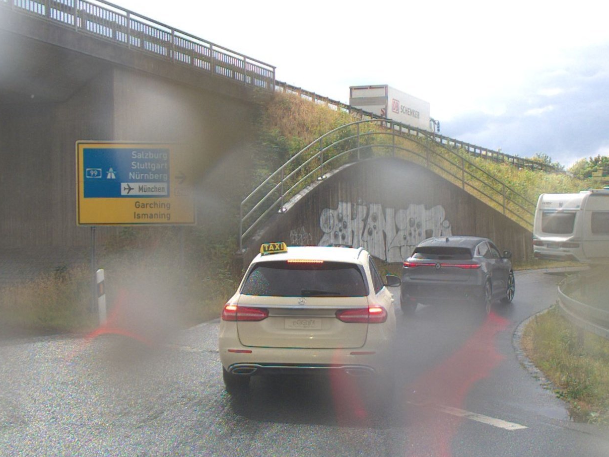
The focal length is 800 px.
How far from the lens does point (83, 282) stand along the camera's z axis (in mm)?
19800

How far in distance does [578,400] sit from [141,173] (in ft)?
41.2

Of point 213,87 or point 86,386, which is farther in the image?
point 213,87

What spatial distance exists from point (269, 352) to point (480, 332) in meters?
8.58

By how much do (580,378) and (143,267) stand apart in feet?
46.7

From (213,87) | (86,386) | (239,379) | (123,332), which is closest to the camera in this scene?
(239,379)

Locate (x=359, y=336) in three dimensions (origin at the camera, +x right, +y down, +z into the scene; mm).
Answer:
(523, 983, 7608)

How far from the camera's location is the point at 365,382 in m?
7.55

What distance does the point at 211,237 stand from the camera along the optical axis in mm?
22046

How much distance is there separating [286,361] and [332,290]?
0.77 meters

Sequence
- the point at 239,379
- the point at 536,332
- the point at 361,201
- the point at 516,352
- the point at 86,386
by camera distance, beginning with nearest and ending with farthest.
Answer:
the point at 239,379 → the point at 86,386 → the point at 516,352 → the point at 536,332 → the point at 361,201

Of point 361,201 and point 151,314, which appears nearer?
point 151,314

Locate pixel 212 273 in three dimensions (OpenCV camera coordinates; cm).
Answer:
(-240, 113, 2112)

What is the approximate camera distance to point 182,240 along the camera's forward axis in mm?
22740

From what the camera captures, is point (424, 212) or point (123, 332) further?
point (424, 212)

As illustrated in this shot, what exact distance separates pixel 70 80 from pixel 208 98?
5.65 metres

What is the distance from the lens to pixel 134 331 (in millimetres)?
13998

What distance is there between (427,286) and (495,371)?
18.7ft

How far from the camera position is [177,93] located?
1025 inches

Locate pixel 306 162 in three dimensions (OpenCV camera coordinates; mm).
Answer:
(73, -2021, 26018)

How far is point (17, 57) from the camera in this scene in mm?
20908

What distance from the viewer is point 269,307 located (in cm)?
764

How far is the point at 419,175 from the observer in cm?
2782
